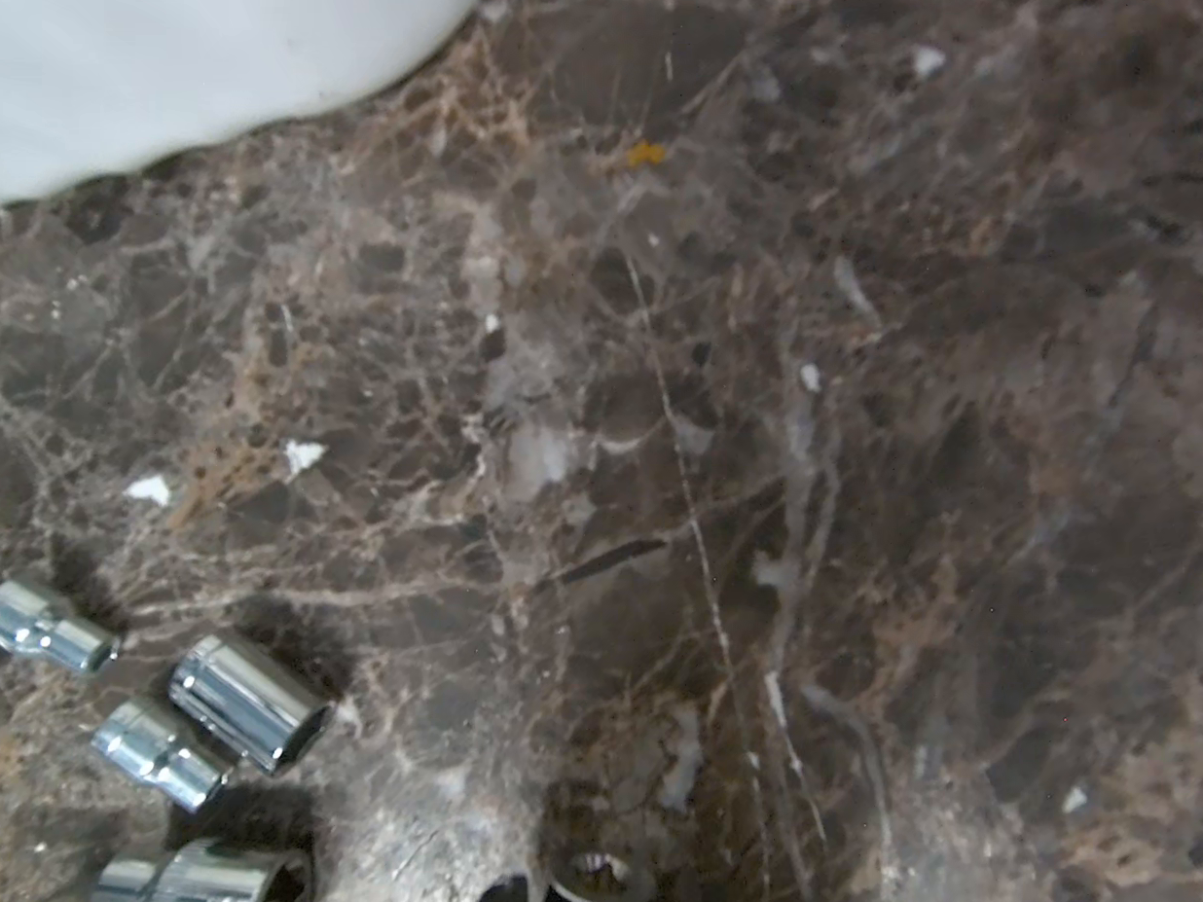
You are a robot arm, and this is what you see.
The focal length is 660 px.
Input: length the chrome socket at column 242, row 695 please
(in cm) Number only.
Output: 2.2
Input: What's the depth of the chrome socket at column 242, row 695 in this frame (cm)? Number only.
Output: 10.0
